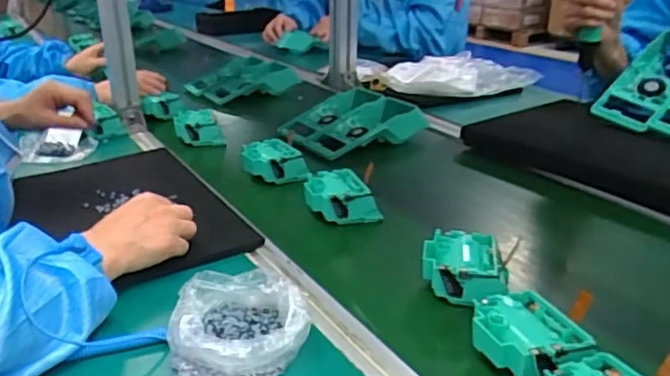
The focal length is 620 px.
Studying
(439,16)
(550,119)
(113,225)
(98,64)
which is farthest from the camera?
(439,16)

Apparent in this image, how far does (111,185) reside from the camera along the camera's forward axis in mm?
806

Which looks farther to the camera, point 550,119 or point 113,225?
point 550,119

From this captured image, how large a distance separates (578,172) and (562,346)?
0.470 m

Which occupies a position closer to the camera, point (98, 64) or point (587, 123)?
point (587, 123)

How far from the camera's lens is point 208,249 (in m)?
0.641

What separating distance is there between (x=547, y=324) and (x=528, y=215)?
29.3 centimetres

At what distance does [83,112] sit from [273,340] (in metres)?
0.451

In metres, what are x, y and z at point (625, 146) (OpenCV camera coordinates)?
(0.396, -0.056, 0.926)

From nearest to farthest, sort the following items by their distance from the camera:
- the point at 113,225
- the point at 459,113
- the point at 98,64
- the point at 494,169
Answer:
the point at 113,225
the point at 494,169
the point at 459,113
the point at 98,64

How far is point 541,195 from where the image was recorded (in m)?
0.830

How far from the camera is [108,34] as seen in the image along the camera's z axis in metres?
1.019

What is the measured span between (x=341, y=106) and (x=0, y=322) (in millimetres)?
740

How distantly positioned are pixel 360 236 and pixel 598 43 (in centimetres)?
57.3

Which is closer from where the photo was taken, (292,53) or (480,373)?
(480,373)

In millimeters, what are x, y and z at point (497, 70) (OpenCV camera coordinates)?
(325, -238, 1336)

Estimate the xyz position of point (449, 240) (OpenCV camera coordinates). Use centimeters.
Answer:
(10.9, 5.1, 61.8)

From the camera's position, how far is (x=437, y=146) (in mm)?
1000

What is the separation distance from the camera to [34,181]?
32.17 inches

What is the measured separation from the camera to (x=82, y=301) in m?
0.477

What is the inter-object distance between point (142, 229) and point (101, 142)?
46.7 cm

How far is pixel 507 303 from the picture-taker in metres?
0.519

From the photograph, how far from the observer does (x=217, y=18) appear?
2.170 m
